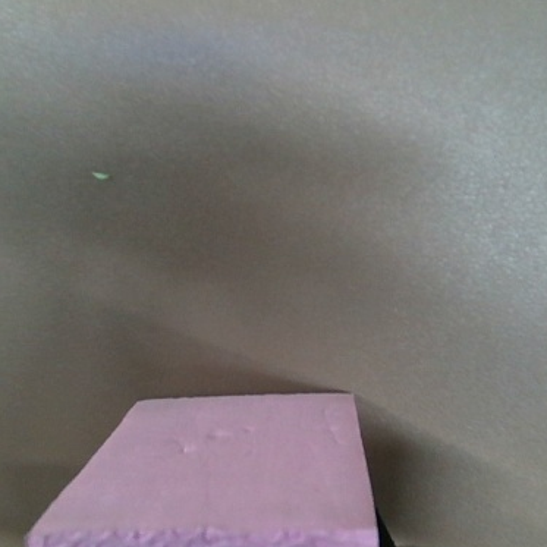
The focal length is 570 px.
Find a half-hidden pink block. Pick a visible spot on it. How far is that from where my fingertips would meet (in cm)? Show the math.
Where the fingertips would meet: pixel (246, 511), depth ~ 16.4 cm
Half-hidden pink block: pixel (216, 521), depth ~ 9.4 cm
Forward = object depth - fingertip depth = 9.4 - 16.4 = -7.0 cm
Right of the fingertips ~ 0.0 cm
Down from the fingertips ~ -2.4 cm
Straight-line distance = sqrt(forward**2 + right**2 + down**2) = sqrt((-7.0)**2 + 0.0**2 + (-2.4)**2) = 7.4 cm
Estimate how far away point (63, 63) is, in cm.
13.5
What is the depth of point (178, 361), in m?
0.149
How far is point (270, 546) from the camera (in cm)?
9.2
